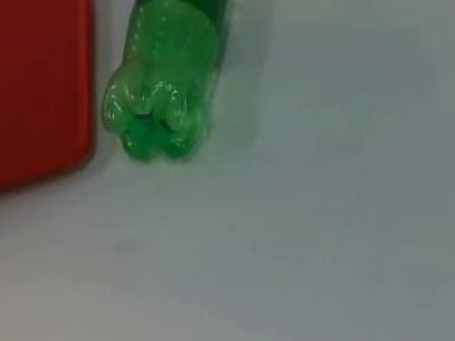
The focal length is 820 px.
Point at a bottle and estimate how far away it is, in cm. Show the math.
Location: (158, 93)
Edge pixels: (130, 24), (221, 44)
Size in the image = sqrt((221 - 130)^2 + (44 - 24)^2) = 93 px
Physical size: about 5.9 cm
Depth = focal length * physical size / size in the image = 820 * 5.9 / 93 = 52.0 cm
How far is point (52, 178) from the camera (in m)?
0.52
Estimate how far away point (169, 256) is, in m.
0.48
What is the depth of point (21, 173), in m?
0.50
